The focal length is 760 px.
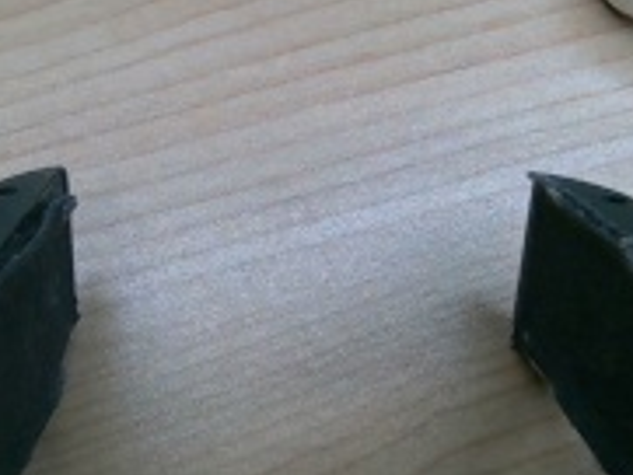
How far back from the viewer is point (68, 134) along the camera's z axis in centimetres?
11.8

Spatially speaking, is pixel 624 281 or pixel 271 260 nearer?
pixel 624 281

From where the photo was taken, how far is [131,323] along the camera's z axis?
0.10 metres

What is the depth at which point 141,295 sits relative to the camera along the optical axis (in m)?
0.11

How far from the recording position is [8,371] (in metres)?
0.07

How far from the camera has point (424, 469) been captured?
0.10 metres

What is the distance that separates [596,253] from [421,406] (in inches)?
1.39

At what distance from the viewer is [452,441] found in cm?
10.4

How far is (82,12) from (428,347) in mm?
82

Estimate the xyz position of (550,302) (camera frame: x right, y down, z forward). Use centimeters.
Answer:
(2.6, 0.7, 9.0)

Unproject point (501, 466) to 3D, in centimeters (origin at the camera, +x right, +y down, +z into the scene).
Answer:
(2.3, 2.9, 10.3)

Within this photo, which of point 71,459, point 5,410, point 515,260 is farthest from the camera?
point 515,260

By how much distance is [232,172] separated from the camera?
0.12 meters

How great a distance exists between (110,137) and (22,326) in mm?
52

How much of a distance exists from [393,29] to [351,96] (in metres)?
0.02

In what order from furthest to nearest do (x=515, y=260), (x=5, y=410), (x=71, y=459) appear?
(x=515, y=260)
(x=71, y=459)
(x=5, y=410)

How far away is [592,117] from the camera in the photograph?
0.13 meters

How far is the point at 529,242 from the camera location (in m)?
0.09

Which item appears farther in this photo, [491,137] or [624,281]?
[491,137]

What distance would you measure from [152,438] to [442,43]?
3.22 inches

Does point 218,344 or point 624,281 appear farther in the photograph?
point 218,344

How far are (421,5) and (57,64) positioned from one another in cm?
6.5

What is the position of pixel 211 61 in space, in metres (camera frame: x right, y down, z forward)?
(-0.018, -0.030, 0.127)
